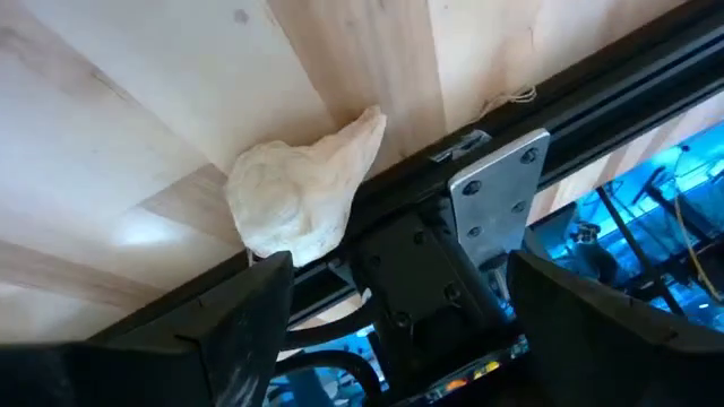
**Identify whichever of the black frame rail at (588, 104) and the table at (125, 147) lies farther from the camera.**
The black frame rail

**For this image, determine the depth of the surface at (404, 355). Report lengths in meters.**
0.141 m

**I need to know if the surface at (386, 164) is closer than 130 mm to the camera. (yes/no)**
No

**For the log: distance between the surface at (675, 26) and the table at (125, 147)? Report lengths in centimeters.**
22.6 cm

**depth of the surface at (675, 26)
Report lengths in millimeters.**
164 mm

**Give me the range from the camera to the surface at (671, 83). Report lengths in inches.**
7.6 in

